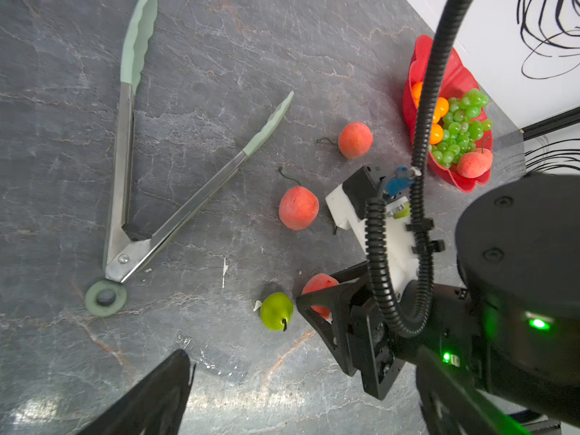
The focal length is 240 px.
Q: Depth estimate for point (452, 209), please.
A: roughly 43.7 centimetres
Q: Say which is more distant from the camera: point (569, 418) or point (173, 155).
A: point (173, 155)
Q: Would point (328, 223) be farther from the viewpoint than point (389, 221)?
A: yes
